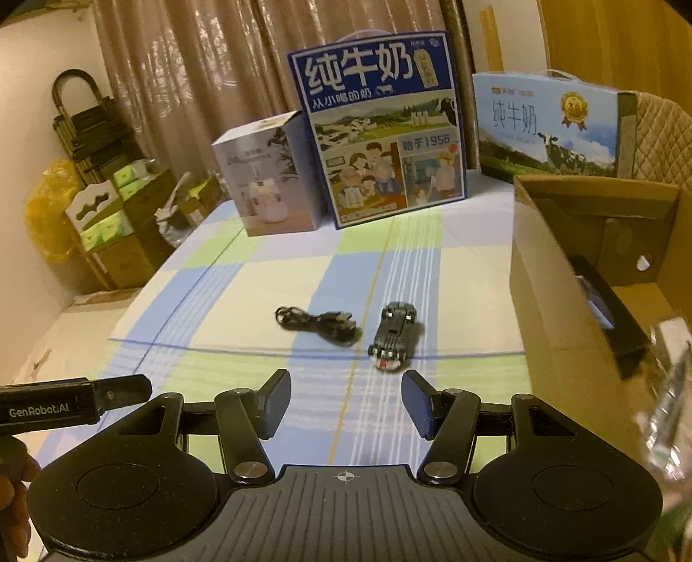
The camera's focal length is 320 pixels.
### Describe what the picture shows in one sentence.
A black two-fingered gripper faces a table with a plaid cloth, on which lie a bundled black cable and an upside-down toy car, with several boxes around them.

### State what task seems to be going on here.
A hand-held gripper seems to be getting ready to pick up small items from a table.

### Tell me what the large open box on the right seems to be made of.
It seems to be made of brown cardboard.

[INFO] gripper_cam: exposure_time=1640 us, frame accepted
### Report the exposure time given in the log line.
1640 us

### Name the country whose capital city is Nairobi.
Nairobi is the capital of Kenya.

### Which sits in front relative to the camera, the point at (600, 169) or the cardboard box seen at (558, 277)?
It looks like the cardboard box seen at (558, 277) is nearer.

